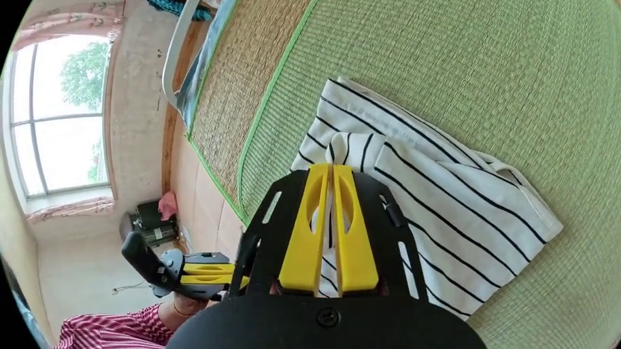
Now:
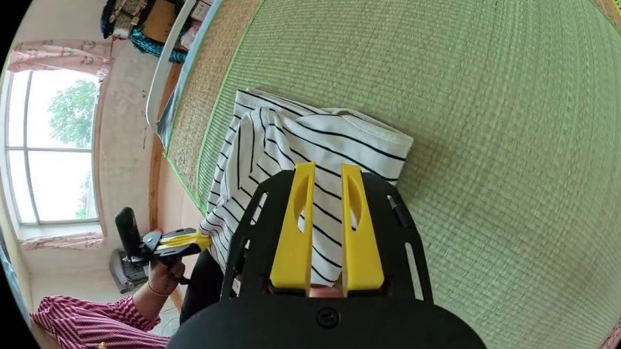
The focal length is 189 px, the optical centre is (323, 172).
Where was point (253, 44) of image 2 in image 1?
[340, 7]
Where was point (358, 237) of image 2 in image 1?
moved
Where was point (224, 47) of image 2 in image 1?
[280, 4]
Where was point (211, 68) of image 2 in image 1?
[258, 30]
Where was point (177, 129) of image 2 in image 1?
[204, 107]
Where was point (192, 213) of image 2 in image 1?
[208, 181]
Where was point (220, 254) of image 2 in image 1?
hidden
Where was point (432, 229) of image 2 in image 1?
[529, 297]
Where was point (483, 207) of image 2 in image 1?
[566, 283]
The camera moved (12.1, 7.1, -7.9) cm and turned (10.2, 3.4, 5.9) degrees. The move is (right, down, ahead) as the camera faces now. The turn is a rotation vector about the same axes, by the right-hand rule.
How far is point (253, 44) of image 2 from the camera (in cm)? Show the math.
Same point in image 1: (340, 7)
Lens distortion: too large to triangulate
Depth by eye ≈ 29.2 cm
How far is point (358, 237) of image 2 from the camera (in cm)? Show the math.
Same point in image 1: it moved, so can't triangulate
Depth by eye ≈ 7.5 cm
